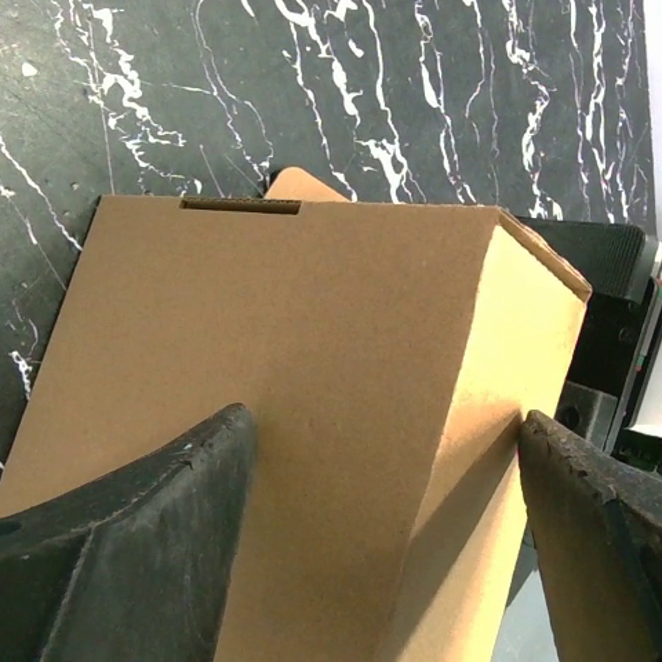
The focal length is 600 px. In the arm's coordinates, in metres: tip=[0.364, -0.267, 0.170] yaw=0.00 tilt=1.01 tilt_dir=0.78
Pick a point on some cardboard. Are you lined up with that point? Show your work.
Cardboard: pixel (375, 320)
Going straight down, the gripper lands at: (382, 407)
Gap right in the image ≈ -0.008 m
Gap up in the image ≈ 0.024 m
Image right, in the arm's axes = (cos(yaw), sin(yaw)) = (cos(0.00), sin(0.00)) = (1.000, 0.000)
Image up, in the arm's axes = (-sin(yaw), cos(yaw)) = (0.000, 1.000)
Move = gap right · image right + gap up · image up = -0.008 · (1.000, 0.000) + 0.024 · (0.000, 1.000) = (-0.008, 0.024) m
New position = tip + move = (0.364, -0.267) + (-0.008, 0.024) = (0.356, -0.243) m
Distance to move = √((-0.008)² + 0.024²) = 0.025 m
Lined up (within 0.02 m)? 0.025 ≥ 0.02, so no
